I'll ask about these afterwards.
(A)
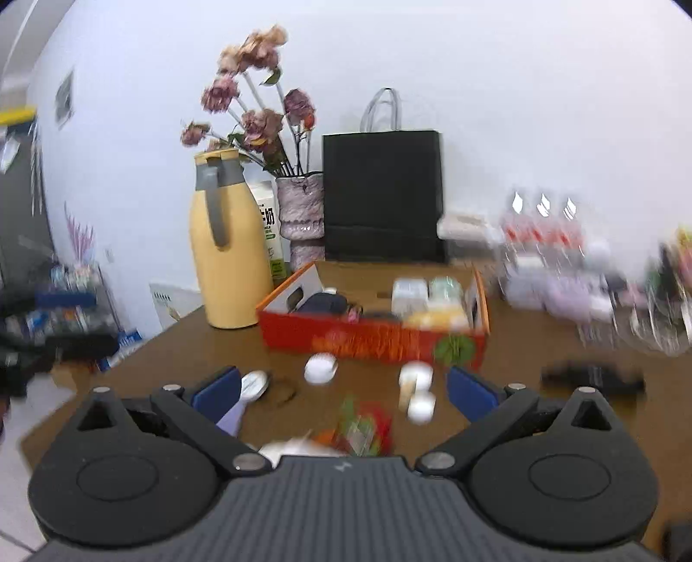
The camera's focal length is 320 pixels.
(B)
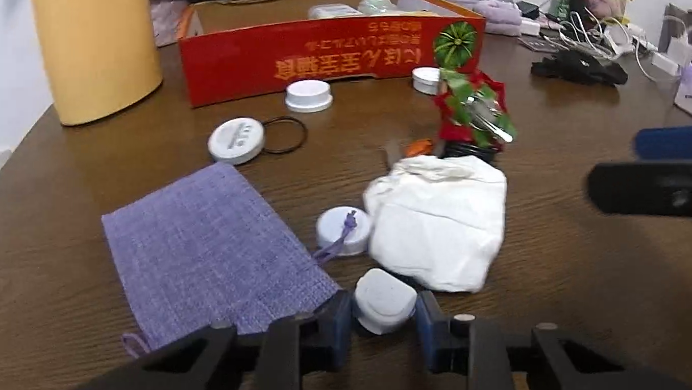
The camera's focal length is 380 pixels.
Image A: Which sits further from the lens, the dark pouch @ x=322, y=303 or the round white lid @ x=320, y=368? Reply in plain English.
That's the dark pouch.
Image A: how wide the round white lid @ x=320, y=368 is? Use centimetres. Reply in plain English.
Looks like 4.3cm.
